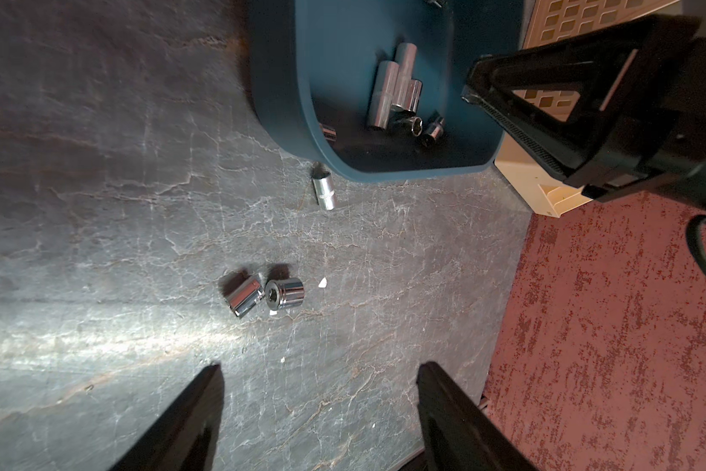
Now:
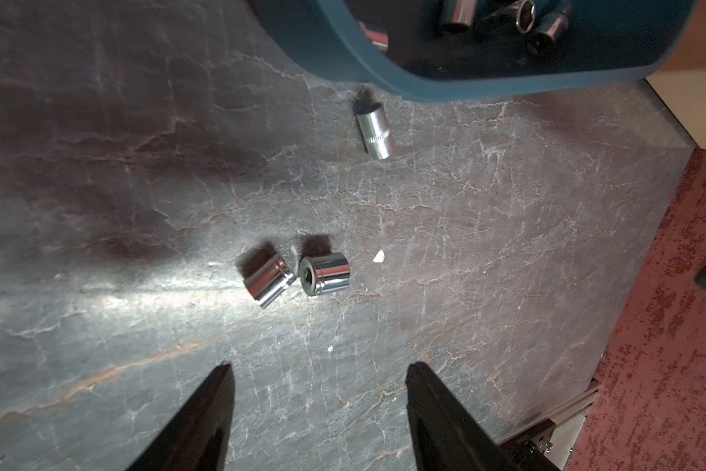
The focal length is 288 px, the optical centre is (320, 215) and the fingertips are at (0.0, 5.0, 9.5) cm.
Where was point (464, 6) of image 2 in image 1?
[381, 117]
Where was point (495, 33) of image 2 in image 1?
[400, 132]
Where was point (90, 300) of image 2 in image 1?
[104, 309]
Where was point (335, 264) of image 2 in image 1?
[295, 285]
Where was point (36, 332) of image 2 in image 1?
[55, 336]
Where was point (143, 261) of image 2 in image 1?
[150, 279]
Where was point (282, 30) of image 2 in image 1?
[270, 121]
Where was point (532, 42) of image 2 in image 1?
[423, 139]
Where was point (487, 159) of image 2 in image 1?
[398, 213]
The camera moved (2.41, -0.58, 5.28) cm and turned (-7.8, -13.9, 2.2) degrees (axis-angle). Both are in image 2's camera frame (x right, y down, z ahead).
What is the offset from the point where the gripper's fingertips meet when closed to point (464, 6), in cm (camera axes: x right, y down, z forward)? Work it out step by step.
Match in image 1: (381, 117)
Lens distortion: small
Corrected for the turn = (381, 117) rotated by (7.8, 13.9, -2.2) degrees = (461, 55)
Shift in y = 55 − 6 = 49 px
Pixels from centre = 55 − 215 = -160 px
Depth = (focal length × move down − pixels from centre × move ahead) ÷ shift = (288 × (-0.58) − (-160) × 5.28) ÷ 49 = (-167.04 − (-844.8)) ÷ 49 = 677.76 ÷ 49 = 13.8 cm
Right of the camera ≈ 6.9 cm
Down from the camera ≈ -9.4 cm
Offset = (right, down, depth) − fingertips = (6.9, -9.4, 13.8) − (0.0, 5.0, 9.5) = (6.9, -14.4, 4.3) cm
Is that point where the fingertips would close? no
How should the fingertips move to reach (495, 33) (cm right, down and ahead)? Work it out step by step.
Match in image 1: (400, 132)
Lens distortion: small
Corrected for the turn = (400, 132) rotated by (7.8, 13.9, -2.2) degrees = (485, 70)
Shift in y = 70 − 33 = 37 px
Pixels from centre = 70 − 215 = -145 px
Depth = (focal length × move down − pixels from centre × move ahead) ÷ shift = (288 × (-0.58) − (-145) × 5.28) ÷ 37 = (-167.04 − (-765.6)) ÷ 37 = 598.56 ÷ 37 = 16.2 cm
Right of the camera ≈ 9.9 cm
Down from the camera ≈ -9.6 cm
Offset = (right, down, depth) − fingertips = (9.9, -9.6, 16.2) − (0.0, 5.0, 9.5) = (9.9, -14.6, 6.7) cm
Is that point where the fingertips would close? no
